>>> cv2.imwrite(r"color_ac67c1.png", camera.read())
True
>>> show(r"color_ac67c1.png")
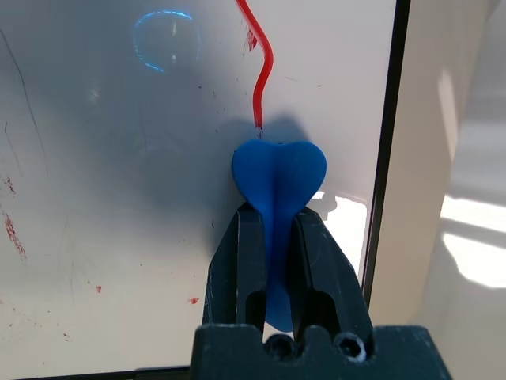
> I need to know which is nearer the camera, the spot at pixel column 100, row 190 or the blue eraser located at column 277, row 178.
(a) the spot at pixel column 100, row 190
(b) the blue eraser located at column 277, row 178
(b)
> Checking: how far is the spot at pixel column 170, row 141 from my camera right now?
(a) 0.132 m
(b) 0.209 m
(a)
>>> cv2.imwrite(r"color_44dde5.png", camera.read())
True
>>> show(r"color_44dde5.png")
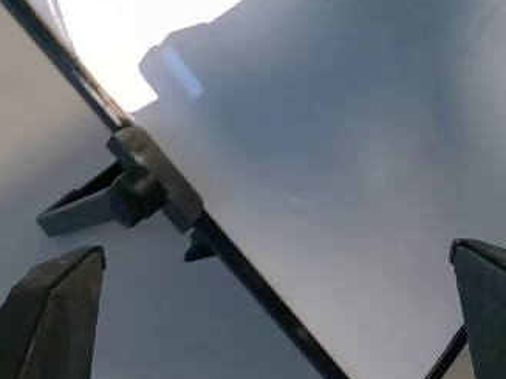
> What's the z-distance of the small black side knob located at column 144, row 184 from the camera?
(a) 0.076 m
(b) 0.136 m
(a)
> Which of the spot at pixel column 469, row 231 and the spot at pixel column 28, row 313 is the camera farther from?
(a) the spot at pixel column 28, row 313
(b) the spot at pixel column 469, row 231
(b)
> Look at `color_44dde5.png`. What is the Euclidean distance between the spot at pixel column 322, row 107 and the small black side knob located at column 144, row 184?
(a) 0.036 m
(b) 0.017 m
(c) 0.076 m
(a)
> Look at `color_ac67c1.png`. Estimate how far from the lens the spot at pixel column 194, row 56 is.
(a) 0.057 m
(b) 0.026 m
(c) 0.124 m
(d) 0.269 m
(c)
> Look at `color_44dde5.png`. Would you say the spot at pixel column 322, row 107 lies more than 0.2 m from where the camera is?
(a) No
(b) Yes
(a)
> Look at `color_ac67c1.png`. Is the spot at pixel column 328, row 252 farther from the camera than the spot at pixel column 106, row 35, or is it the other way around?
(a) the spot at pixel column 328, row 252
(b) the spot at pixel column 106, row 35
(b)
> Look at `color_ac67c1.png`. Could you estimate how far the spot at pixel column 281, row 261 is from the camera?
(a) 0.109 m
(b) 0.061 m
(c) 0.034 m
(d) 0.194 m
(a)
